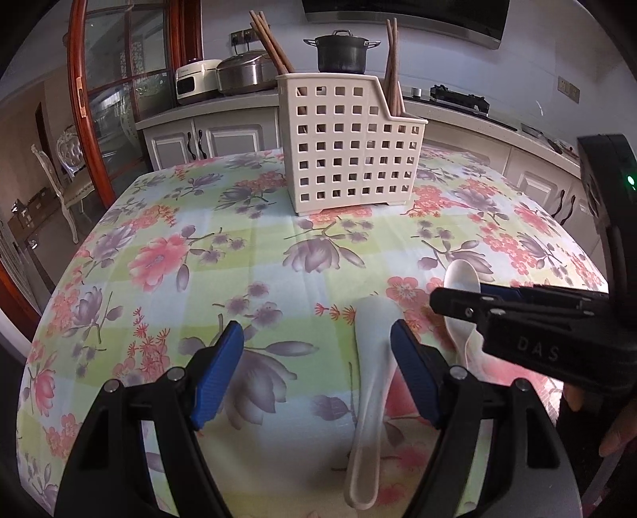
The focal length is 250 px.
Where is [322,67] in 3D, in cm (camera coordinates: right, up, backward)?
(1.9, 73.4, -71.6)

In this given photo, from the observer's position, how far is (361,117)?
0.649 feet

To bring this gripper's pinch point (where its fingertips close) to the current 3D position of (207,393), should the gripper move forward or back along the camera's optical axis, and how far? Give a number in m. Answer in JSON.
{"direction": "back", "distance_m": 0.059}

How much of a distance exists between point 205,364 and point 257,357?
70 millimetres

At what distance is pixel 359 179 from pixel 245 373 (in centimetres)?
20.9

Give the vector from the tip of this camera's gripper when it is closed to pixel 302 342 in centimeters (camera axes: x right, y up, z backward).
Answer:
(-1.0, -1.8, -2.6)

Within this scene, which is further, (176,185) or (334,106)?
(176,185)

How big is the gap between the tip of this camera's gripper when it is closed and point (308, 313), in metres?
0.04

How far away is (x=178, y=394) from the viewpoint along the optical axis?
64 millimetres

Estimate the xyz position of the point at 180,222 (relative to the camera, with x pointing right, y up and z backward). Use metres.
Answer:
(-0.168, 0.049, -0.265)

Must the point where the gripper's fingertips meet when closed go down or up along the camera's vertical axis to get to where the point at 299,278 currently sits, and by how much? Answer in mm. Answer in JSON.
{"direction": "up", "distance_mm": 22}

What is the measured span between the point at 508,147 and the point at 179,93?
1.40 metres

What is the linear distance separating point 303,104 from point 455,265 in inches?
7.21

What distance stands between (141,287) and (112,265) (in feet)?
0.25

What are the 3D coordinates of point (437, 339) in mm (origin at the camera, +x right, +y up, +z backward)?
(86, -55, -154)

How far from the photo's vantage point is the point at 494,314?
0.09 metres

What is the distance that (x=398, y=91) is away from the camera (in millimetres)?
233

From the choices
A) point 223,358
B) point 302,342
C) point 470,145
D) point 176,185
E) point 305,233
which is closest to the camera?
point 223,358

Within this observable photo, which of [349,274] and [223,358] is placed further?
[349,274]

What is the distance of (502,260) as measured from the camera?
0.21 m

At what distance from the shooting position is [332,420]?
0.12 m

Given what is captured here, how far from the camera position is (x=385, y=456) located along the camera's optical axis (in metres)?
0.10

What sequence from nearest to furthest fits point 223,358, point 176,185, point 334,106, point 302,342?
point 223,358 → point 302,342 → point 334,106 → point 176,185

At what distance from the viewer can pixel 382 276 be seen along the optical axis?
0.650 ft

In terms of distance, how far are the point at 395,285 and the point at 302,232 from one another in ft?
0.34

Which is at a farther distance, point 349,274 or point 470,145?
point 470,145

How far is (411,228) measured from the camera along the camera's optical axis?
249 mm
